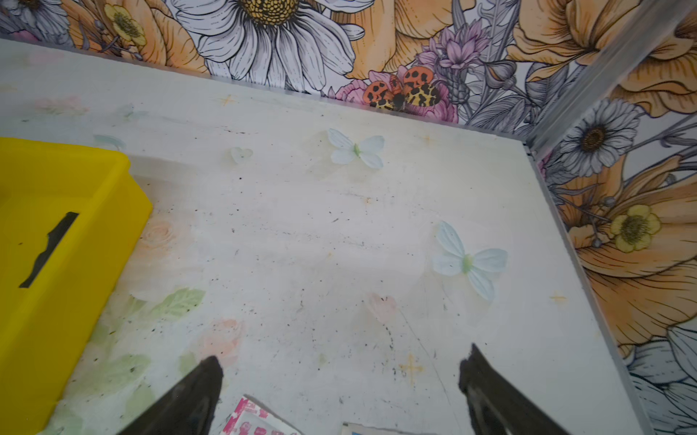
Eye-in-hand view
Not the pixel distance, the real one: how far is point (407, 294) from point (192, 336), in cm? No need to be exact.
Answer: 24 centimeters.
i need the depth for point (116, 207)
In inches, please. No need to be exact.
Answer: 10 inches.
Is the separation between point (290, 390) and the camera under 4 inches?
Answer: No.
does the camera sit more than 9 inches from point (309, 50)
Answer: Yes.
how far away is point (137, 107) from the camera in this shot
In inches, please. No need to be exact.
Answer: 16 inches.
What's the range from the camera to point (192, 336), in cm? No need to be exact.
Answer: 24 centimeters.
